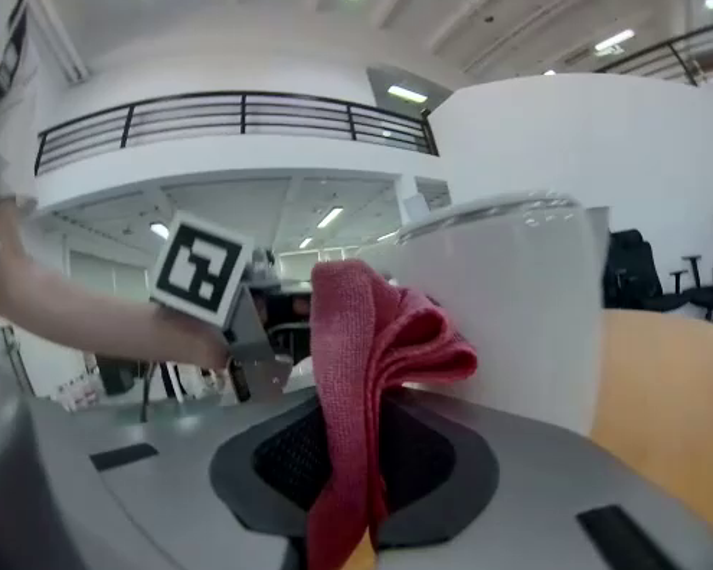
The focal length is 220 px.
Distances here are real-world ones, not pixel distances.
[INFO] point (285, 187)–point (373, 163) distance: 144 centimeters
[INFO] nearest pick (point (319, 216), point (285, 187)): point (285, 187)
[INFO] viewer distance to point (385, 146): 285 centimeters
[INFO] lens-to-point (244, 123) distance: 216 centimeters
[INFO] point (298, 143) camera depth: 232 centimeters
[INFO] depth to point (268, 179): 281 centimeters
